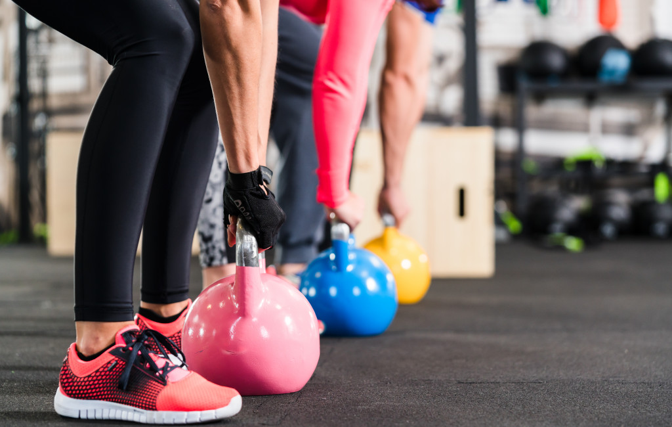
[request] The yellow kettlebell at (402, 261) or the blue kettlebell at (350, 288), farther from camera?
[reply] The yellow kettlebell
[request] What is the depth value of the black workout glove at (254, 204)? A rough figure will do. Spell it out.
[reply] One hundred fifty-one centimetres
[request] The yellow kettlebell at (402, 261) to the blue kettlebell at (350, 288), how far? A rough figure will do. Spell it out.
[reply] Forty-nine centimetres
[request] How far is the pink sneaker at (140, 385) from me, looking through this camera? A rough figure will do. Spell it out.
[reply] One hundred forty-seven centimetres
